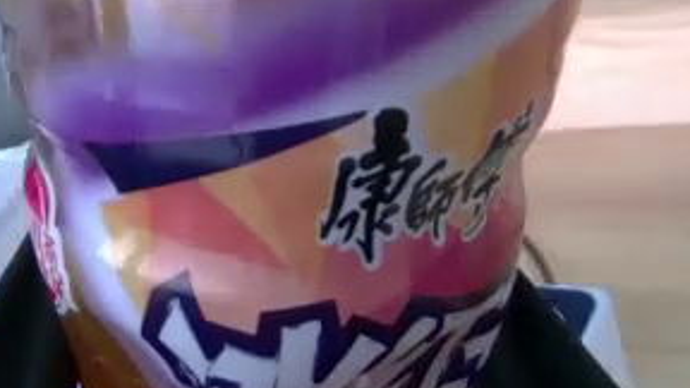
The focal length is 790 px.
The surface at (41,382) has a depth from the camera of 8 centimeters.
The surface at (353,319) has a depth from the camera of 8 centimeters.
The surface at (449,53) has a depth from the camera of 7 centimeters.
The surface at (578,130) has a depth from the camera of 69 centimeters.
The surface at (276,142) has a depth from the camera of 7 centimeters.
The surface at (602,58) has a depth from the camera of 65 centimeters.
